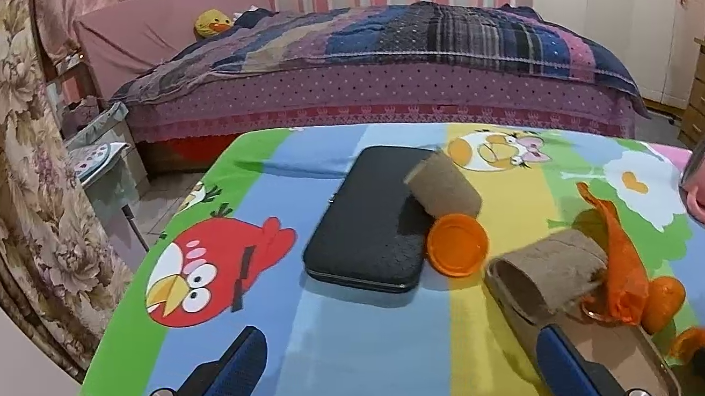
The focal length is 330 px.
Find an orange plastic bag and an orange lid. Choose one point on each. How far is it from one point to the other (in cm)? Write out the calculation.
Orange plastic bag: pixel (627, 286), depth ≈ 15.3 cm
Orange lid: pixel (457, 242), depth ≈ 21.2 cm
Offset in the image plane ≈ 9.4 cm
Depth offset = 21.2 − 15.3 = 5.9 cm
Straight-line distance = √(offset in the image plane² + depth offset²) = √(9.4² + 5.9²) = 11.1 cm
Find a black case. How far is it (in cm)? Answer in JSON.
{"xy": [368, 242], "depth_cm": 22.1}
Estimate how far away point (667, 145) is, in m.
1.492
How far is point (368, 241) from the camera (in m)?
0.222
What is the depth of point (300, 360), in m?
0.175
